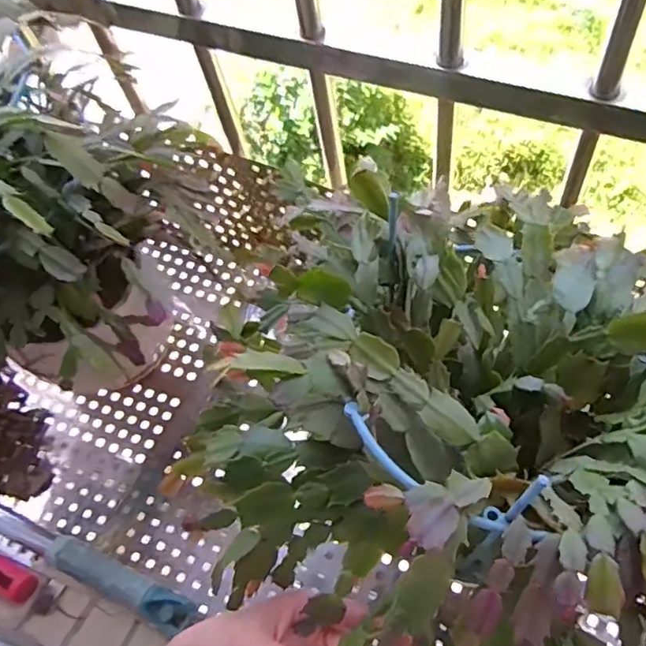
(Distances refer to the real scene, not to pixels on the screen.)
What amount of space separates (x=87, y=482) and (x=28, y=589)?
0.377ft

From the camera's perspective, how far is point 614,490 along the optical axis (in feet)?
0.861

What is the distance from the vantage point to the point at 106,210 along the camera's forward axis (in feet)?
1.809

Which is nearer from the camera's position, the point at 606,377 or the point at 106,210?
the point at 606,377

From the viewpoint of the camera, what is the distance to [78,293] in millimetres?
501

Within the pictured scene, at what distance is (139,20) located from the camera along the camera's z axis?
0.552 m

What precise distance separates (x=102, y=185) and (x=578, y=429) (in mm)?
401

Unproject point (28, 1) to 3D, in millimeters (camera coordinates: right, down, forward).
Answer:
(-238, -261, 529)

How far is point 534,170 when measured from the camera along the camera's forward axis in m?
0.459

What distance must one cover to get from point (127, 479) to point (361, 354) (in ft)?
1.398

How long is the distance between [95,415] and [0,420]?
3.56 inches

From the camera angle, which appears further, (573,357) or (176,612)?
(176,612)

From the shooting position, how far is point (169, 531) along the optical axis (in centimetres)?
58.2

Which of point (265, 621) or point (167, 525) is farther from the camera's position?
point (167, 525)

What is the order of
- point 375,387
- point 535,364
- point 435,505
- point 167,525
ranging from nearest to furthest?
1. point 435,505
2. point 375,387
3. point 535,364
4. point 167,525

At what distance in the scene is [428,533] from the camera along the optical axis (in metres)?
0.238

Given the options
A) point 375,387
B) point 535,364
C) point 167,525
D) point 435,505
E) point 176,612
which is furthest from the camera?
point 167,525

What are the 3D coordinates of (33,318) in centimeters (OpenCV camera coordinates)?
(-22.7, -0.1, 48.3)

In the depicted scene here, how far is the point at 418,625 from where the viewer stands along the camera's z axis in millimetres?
248

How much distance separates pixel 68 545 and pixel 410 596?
1.388 ft

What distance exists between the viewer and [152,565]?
1.842 ft

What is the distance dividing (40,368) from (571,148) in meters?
0.538

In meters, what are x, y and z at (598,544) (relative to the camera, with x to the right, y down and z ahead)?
(0.126, 0.101, 0.237)
